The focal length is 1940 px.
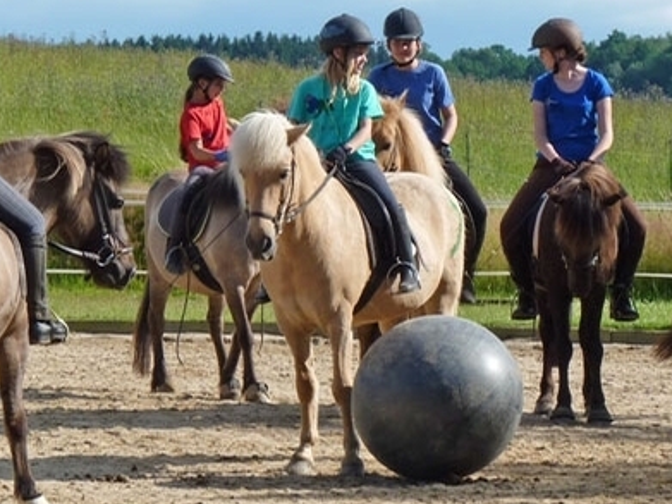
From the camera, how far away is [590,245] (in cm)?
1372

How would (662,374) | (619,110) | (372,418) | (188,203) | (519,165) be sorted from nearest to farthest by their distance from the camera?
1. (372,418)
2. (188,203)
3. (662,374)
4. (519,165)
5. (619,110)

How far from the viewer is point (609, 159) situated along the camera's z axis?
34.5 meters

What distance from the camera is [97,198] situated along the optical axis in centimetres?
1361

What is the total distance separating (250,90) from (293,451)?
2860 centimetres

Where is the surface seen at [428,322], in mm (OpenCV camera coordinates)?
(509, 386, 10680)

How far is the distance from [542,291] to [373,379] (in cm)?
437

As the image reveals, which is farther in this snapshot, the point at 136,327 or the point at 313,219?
the point at 136,327

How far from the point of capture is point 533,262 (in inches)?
570

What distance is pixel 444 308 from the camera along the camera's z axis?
12.9 meters

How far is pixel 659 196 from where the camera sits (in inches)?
1235

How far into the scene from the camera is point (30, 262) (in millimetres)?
9521

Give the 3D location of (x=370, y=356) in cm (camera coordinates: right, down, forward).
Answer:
(19, 57, 1051)

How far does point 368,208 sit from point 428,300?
150cm

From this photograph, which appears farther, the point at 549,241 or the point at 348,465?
the point at 549,241

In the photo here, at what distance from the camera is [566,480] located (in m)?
10.9

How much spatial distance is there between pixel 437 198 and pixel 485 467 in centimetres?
232

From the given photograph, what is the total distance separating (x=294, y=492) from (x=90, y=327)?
400 inches

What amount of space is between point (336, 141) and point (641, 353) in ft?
26.6

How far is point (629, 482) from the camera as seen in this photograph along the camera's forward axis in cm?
1084

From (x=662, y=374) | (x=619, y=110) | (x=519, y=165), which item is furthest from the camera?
(x=619, y=110)

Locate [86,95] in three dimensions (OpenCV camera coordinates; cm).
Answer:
(-498, -312, 3874)

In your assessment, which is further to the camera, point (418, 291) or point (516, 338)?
point (516, 338)
